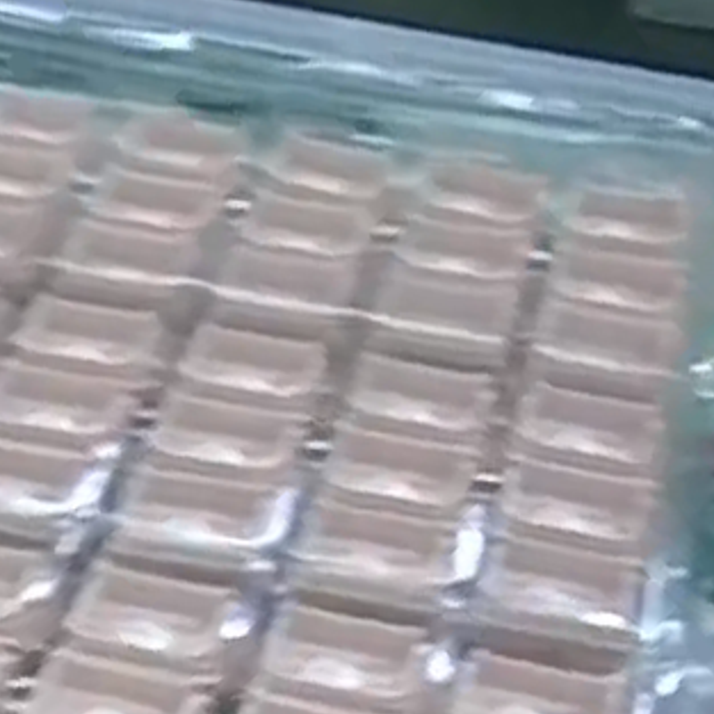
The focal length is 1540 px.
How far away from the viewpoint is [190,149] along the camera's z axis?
0.448 metres

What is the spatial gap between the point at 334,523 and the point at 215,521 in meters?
0.027

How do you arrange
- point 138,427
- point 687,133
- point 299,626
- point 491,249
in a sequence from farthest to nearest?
point 687,133 > point 491,249 > point 138,427 > point 299,626

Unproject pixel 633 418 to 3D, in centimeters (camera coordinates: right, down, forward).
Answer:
(6.7, 1.5, 37.2)

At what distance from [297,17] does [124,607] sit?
53.0 centimetres

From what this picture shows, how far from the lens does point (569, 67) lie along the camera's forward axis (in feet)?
2.551

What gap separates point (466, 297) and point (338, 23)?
17.17 inches

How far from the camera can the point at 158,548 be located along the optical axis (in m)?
0.344

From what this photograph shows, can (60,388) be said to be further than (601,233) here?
No

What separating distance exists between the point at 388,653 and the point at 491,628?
0.92 inches

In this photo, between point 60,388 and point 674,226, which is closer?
point 60,388

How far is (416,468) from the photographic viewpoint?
1.194ft

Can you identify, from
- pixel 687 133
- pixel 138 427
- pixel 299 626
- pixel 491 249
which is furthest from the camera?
pixel 687 133

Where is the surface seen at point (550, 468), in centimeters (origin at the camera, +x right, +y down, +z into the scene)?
(4.6, 2.6, 36.2)

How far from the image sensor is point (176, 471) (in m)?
0.357

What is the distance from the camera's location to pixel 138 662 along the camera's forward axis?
0.320 meters

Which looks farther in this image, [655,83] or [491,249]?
[655,83]

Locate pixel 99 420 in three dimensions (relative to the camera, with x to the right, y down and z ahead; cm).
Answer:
(-6.1, 1.6, 37.2)

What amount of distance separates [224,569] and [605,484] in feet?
0.301

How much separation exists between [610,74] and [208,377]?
0.454 m

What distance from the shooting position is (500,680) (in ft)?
1.053

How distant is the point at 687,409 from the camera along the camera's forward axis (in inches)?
14.35

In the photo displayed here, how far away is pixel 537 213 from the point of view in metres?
0.424
